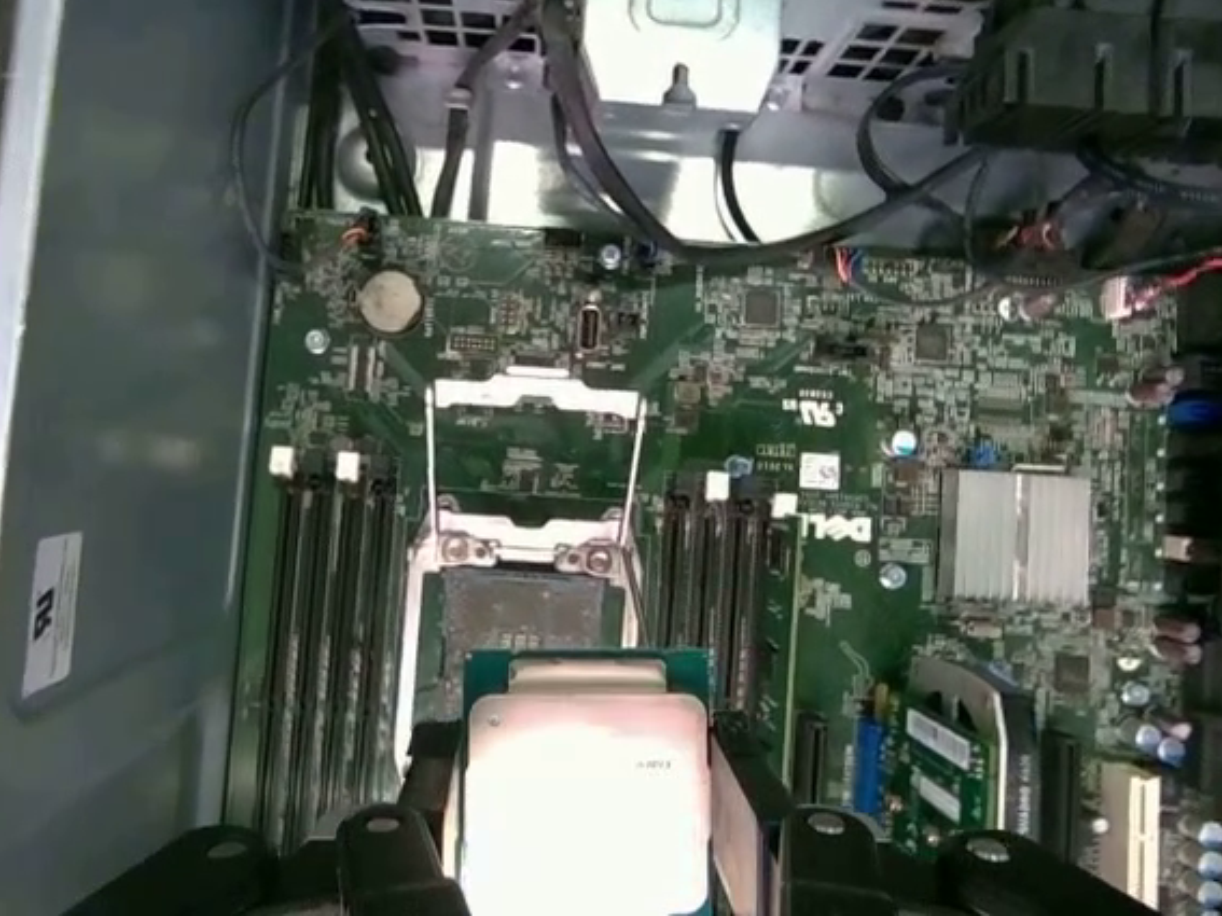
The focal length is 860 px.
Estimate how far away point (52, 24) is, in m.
0.135
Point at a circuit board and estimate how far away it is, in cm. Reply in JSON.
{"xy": [802, 399], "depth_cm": 28.4}
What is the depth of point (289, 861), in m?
0.105
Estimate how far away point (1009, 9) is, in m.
0.229
